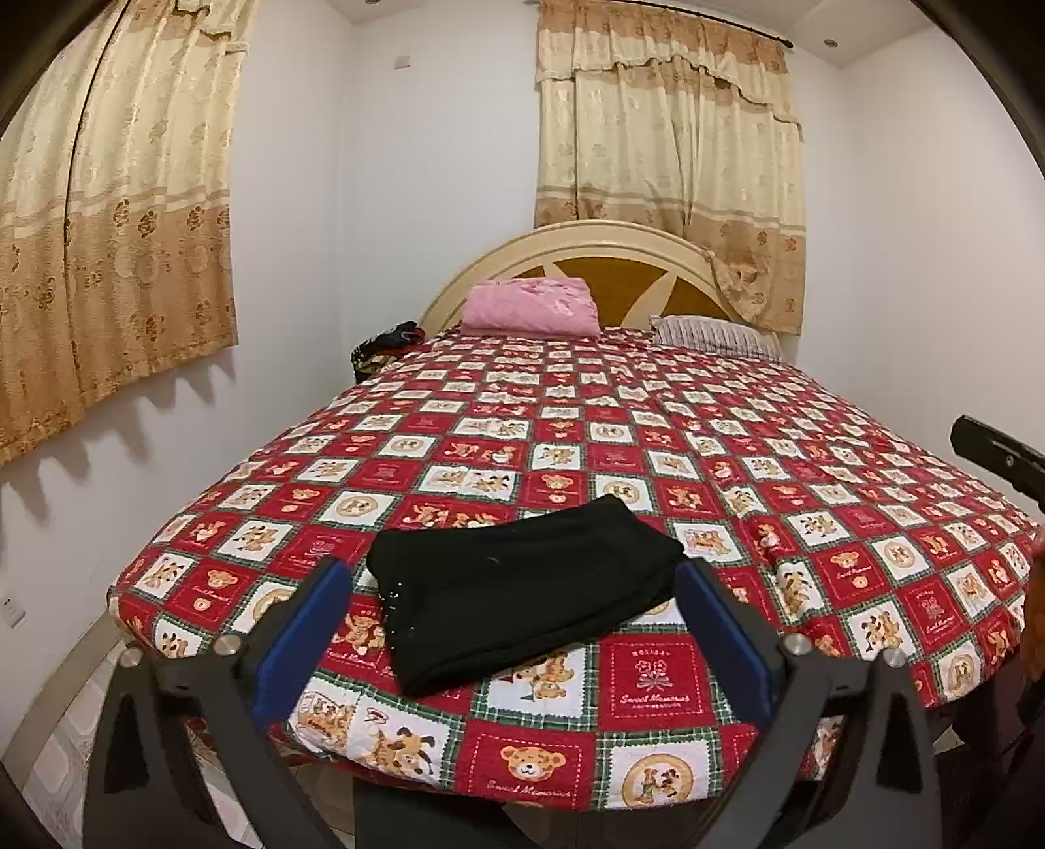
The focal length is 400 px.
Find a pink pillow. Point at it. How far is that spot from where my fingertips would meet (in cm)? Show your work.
Where the fingertips would meet: at (509, 550), depth ≈ 13.1 cm
Pink pillow: at (535, 307), depth ≈ 154.0 cm
Ahead = object depth − fingertip depth = 154.0 − 13.1 = 140.9 cm
Right of the fingertips ≈ 10.2 cm
Down from the fingertips ≈ -59.2 cm
Straight-line distance = √(ahead² + right² + down²) = √(140.9² + 10.2² + (-59.2)²) = 153.2 cm
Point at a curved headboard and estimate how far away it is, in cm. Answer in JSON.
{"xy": [640, 272], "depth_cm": 174.1}
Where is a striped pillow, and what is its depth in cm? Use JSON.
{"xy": [684, 331], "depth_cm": 155.5}
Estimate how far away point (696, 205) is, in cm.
159.0
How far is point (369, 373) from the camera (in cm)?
172.7
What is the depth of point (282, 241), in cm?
142.6
